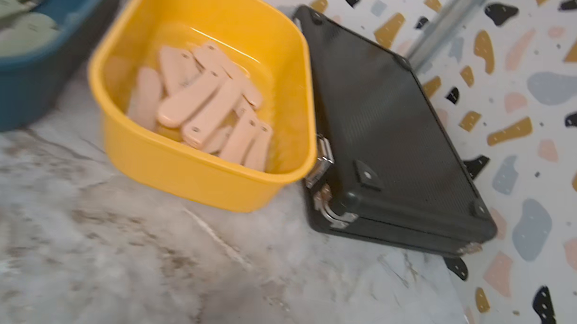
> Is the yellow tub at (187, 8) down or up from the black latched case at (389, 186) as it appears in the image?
Up.
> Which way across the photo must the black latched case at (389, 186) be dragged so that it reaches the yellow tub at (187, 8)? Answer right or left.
Left.
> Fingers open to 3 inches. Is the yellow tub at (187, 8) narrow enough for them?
No.
